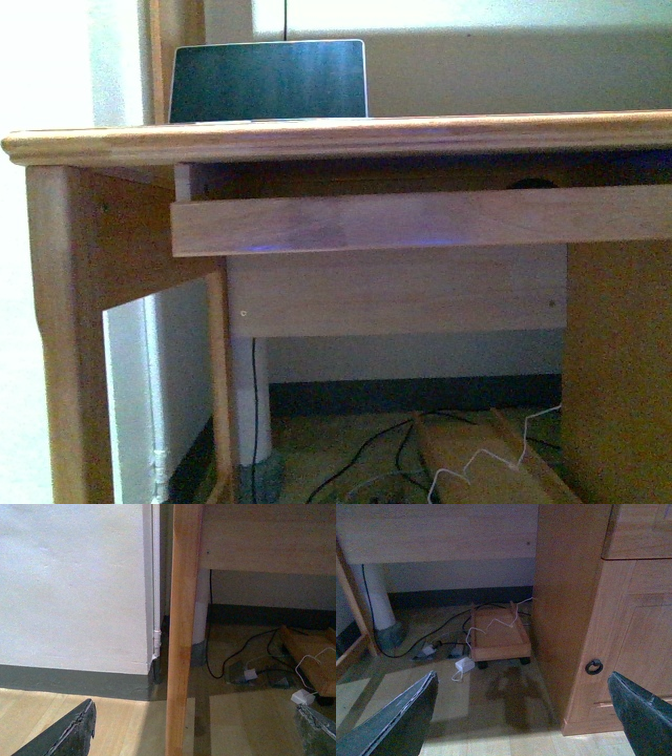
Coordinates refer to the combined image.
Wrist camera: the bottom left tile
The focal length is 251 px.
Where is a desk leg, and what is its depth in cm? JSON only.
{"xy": [182, 642], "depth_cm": 39.2}
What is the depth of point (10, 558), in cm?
63.6
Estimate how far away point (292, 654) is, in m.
1.059
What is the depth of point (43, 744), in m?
0.073
